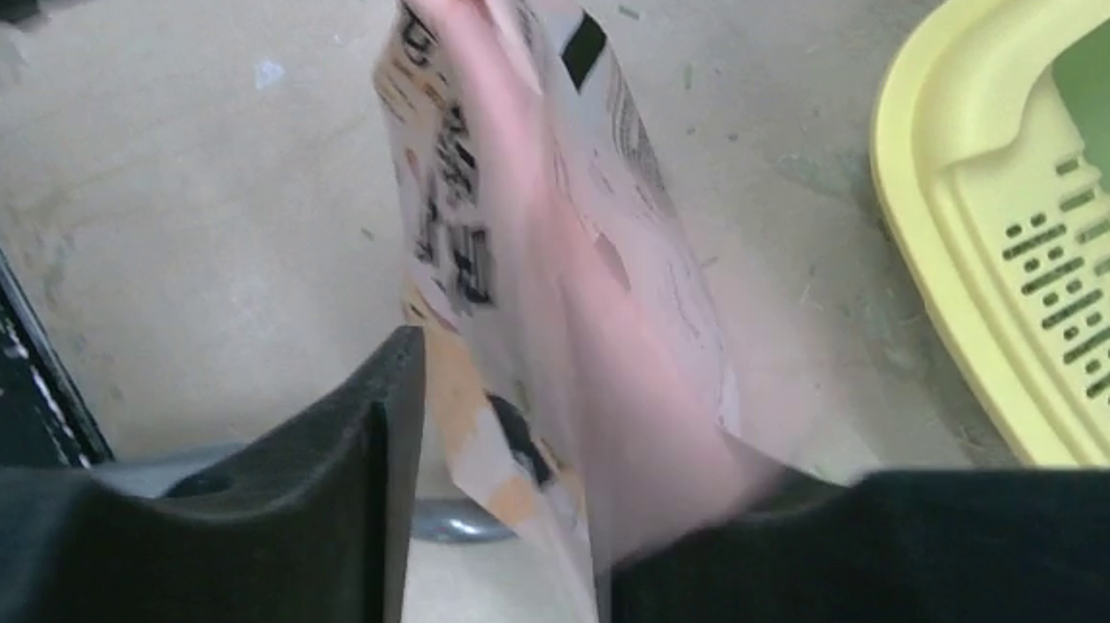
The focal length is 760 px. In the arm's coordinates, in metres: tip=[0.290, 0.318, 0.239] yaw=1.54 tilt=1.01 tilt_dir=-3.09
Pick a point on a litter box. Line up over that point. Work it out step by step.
Litter box: at (991, 122)
Spot straight below the gripper: (562, 342)
Offset right in the image ≈ 0.150 m
Offset up in the image ≈ 0.072 m
Image right, in the arm's axes = (cos(yaw), sin(yaw)) = (cos(1.54), sin(1.54)) = (0.031, 1.000)
Image up, in the arm's axes = (-sin(yaw), cos(yaw)) = (-1.000, 0.031)
Move = offset right · image right + offset up · image up = 0.150 · (0.031, 1.000) + 0.072 · (-1.000, 0.031) = (-0.067, 0.152) m
Target = tip + move = (0.290, 0.318) + (-0.067, 0.152) = (0.223, 0.470) m
Length of the move = √((-0.067)² + 0.152²) = 0.166 m
Already lined up (within 0.02 m)? 0.166 ≥ 0.02, so no
